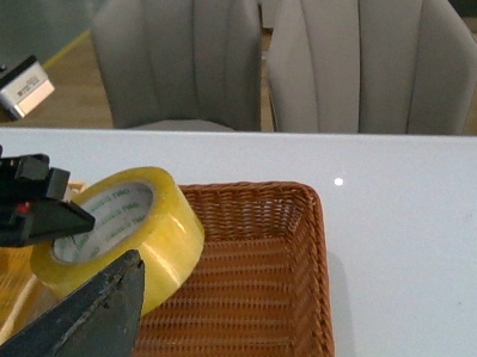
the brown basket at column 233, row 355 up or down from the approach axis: down
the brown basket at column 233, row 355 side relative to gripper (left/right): left
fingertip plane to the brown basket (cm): 21
